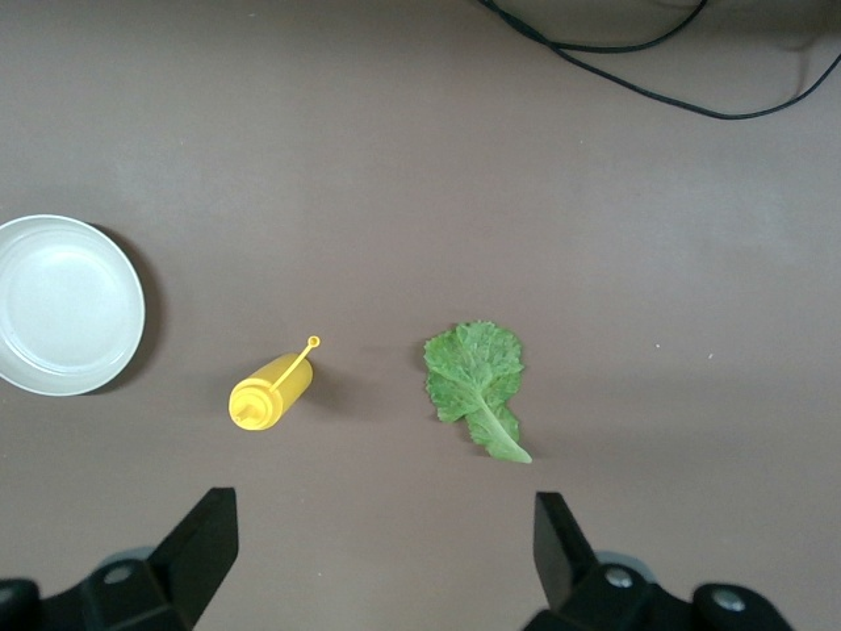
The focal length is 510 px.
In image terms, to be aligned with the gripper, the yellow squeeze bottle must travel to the right.
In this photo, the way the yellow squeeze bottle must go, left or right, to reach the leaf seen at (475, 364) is right.
